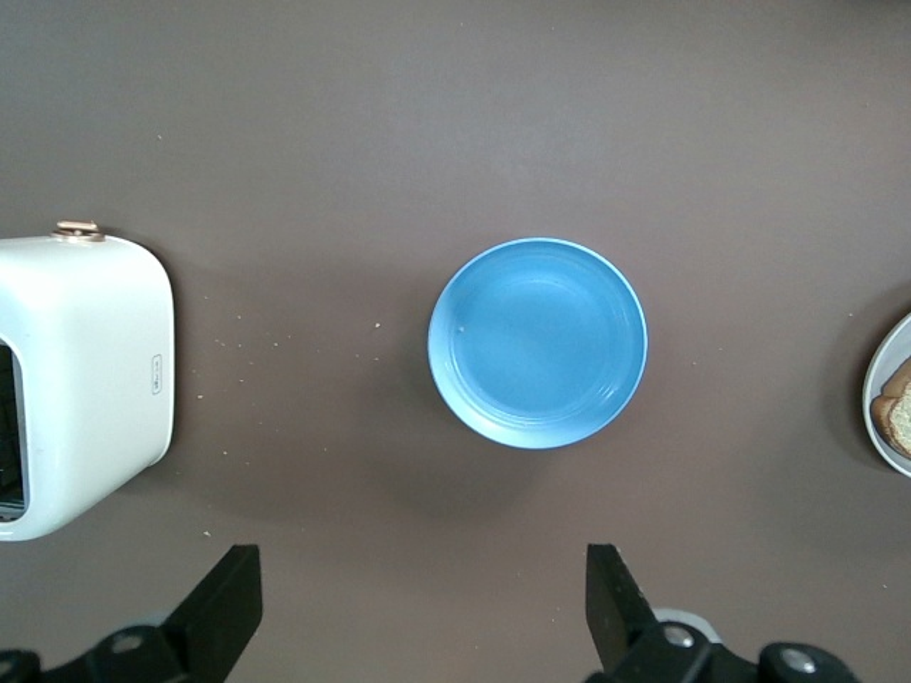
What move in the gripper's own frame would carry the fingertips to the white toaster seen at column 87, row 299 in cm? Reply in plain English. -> 27 cm to the left, 8 cm up and 25 cm forward in the hand's frame.
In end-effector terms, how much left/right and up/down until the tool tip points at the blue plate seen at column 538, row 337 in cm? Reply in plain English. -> You'd go 8 cm to the right and 4 cm up.
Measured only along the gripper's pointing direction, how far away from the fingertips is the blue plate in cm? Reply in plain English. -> 36 cm more.
